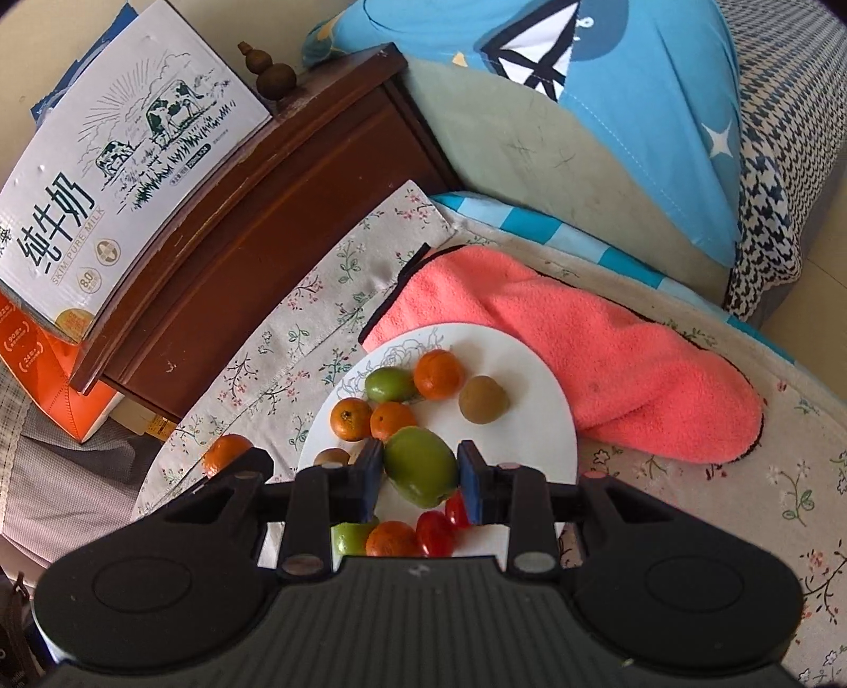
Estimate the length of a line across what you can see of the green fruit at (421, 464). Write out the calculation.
Physical size ≈ 2.3 cm
Endpoints: (395, 486), (446, 444)
Size in pixels = √((446 - 395)² + (486 - 444)²) = 66 px
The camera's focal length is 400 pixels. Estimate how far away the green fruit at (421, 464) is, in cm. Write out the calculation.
Depth = focal length × physical size / size in pixels = 400 × 2.3 / 66 = 13.9 cm
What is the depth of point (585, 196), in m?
0.259
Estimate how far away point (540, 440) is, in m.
0.202
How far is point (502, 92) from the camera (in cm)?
23.3
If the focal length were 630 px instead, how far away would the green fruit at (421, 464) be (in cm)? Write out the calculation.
Depth = focal length × physical size / size in pixels = 630 × 2.3 / 66 = 22.0 cm
